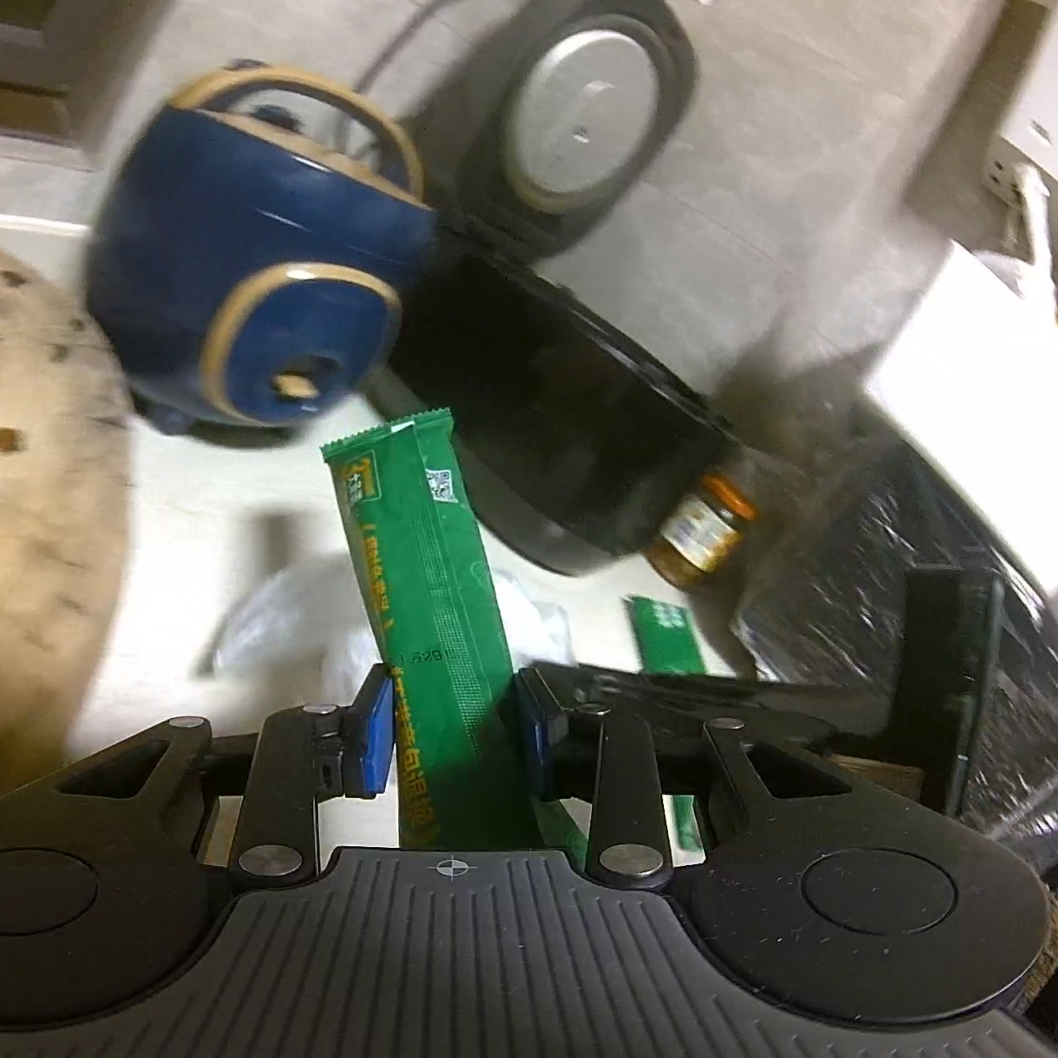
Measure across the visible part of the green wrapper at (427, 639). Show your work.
True size ≈ 2.8 cm
Edge pixels: (380, 649), (502, 625)
Size in the image = √((502 − 380)² + (649 − 625)²) = 124 px
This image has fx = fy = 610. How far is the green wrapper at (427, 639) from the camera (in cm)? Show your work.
Distance from the camera = focal length × true size / size in the image = 610 × 2.8 / 124 = 13.8 cm
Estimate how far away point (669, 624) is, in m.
0.46
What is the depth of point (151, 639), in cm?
23.1
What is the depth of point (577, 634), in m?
0.42
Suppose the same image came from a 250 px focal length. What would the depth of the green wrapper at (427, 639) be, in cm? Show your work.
Distance from the camera = focal length × true size / size in the image = 250 × 2.8 / 124 = 5.6 cm
